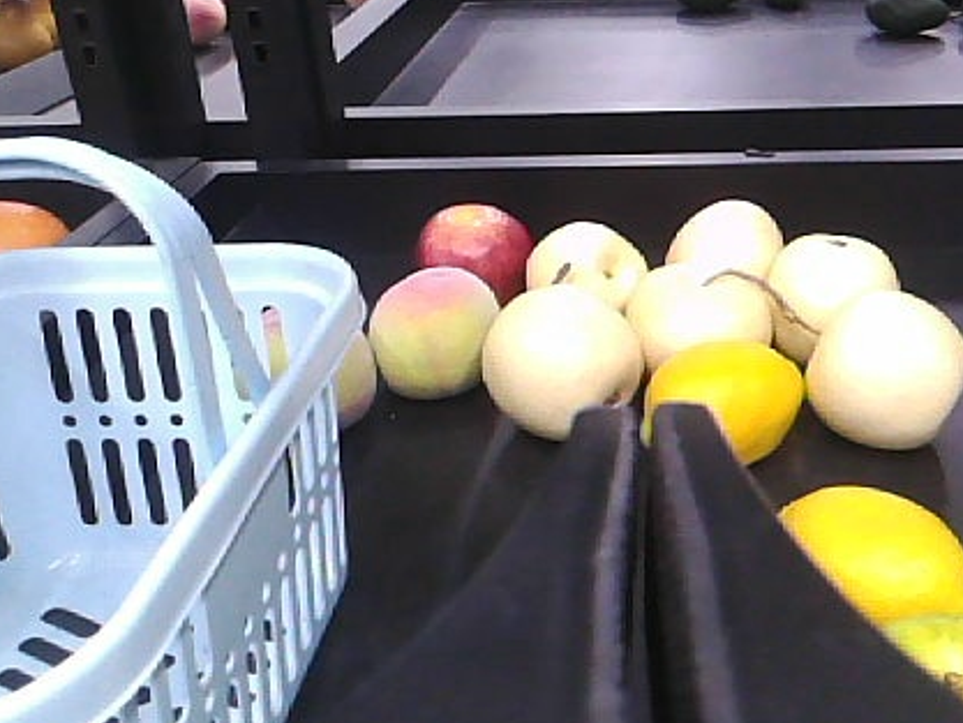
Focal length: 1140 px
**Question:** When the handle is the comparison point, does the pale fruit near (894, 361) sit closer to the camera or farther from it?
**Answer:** Farther

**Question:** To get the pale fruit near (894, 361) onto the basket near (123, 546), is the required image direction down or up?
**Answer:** Down

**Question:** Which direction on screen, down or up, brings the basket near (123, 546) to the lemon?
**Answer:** Up

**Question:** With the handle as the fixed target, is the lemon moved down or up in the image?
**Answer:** Up

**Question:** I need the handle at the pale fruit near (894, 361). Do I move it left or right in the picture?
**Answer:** Right

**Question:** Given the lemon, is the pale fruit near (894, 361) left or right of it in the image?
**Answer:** Right

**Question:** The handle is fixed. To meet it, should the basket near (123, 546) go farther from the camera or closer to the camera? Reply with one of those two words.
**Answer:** Closer

